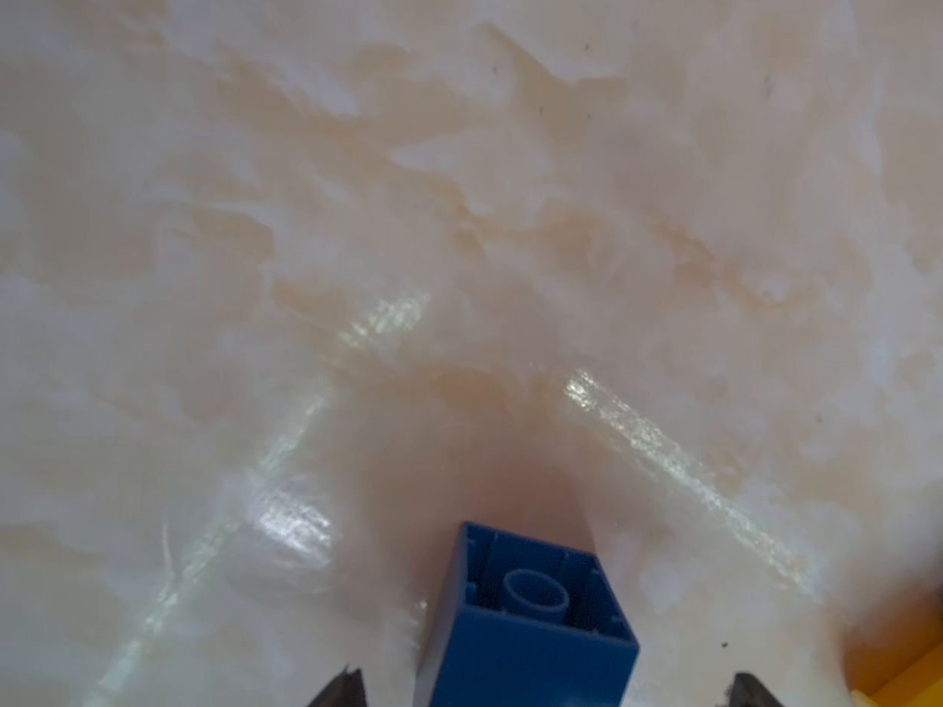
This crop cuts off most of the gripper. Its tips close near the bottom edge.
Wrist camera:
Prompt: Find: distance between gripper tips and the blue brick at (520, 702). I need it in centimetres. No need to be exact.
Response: 1 cm

